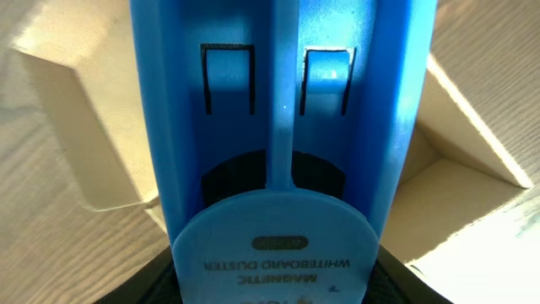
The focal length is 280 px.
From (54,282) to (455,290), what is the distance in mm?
454

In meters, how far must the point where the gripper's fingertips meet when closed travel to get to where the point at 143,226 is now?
0.254

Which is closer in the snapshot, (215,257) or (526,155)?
(215,257)

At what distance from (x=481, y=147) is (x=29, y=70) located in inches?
11.58

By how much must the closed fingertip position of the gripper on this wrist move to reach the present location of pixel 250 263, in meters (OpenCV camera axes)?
(-0.004, -0.006, -0.028)

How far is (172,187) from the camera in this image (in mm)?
62

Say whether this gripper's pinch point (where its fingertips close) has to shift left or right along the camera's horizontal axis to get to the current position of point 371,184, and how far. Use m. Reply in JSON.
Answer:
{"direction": "right", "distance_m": 0.025}

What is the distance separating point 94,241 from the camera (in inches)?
12.37

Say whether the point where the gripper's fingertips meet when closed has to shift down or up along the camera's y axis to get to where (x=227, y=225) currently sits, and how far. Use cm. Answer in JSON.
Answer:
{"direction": "up", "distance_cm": 1.7}

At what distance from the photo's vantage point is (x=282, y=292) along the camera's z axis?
73 mm

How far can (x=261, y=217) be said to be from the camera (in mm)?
62

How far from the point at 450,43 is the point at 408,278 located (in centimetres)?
23.2

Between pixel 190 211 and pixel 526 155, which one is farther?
pixel 526 155

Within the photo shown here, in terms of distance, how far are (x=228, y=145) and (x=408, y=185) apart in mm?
209

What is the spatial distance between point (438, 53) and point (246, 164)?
0.754ft

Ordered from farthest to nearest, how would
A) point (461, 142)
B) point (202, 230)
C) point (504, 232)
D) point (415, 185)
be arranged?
point (504, 232) → point (415, 185) → point (461, 142) → point (202, 230)

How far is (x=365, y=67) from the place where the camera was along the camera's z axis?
6.6 centimetres

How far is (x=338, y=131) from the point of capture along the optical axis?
0.071 m

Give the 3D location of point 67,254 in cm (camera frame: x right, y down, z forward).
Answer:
(-24.4, 12.2, 32.3)

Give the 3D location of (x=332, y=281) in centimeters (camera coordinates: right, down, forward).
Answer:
(1.6, 3.4, 7.2)

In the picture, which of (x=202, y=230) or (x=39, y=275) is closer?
(x=202, y=230)

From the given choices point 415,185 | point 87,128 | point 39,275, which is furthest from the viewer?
point 39,275

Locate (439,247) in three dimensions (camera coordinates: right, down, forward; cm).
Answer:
(9.6, 5.5, 15.7)

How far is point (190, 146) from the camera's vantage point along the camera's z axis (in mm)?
68

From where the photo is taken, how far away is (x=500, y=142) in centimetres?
23.4

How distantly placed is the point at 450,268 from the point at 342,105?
0.908ft

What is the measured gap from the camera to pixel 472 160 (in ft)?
0.593
